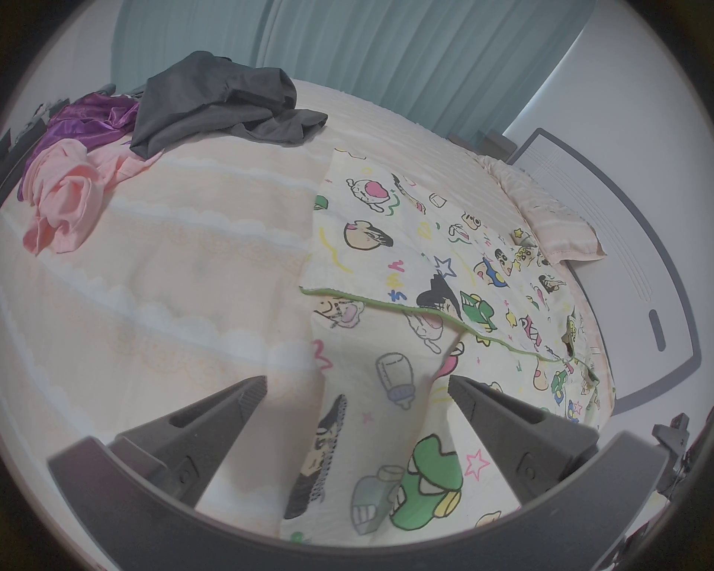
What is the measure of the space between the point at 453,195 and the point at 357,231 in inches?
11.03

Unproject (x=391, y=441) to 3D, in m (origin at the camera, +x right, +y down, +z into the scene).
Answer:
(0.019, 0.085, 0.086)

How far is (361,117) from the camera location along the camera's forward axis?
0.428 m

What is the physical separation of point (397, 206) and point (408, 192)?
0.070 m

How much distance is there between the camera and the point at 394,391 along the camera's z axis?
102 millimetres

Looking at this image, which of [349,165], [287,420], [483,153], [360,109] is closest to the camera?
[287,420]

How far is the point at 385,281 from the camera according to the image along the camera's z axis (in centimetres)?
12.7

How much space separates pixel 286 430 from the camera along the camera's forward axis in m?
0.077

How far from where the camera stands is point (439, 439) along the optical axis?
3.08 inches

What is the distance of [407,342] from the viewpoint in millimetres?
122

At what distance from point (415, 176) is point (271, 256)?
282mm

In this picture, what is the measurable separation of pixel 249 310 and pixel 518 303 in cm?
27.9

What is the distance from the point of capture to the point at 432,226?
203 mm

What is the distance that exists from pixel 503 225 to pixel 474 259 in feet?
0.933

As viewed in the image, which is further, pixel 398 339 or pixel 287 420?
pixel 398 339

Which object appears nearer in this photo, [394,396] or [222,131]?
[394,396]

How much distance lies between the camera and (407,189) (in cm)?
23.2

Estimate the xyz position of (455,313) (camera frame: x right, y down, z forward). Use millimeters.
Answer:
(73, 21, 131)

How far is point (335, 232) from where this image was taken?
138 millimetres

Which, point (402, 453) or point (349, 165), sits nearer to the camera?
point (402, 453)

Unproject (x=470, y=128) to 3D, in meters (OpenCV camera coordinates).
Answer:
(0.883, -1.211, 1.089)

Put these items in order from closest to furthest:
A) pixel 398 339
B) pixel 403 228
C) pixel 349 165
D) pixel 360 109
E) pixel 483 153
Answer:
1. pixel 398 339
2. pixel 403 228
3. pixel 349 165
4. pixel 360 109
5. pixel 483 153

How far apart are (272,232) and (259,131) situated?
0.195 meters
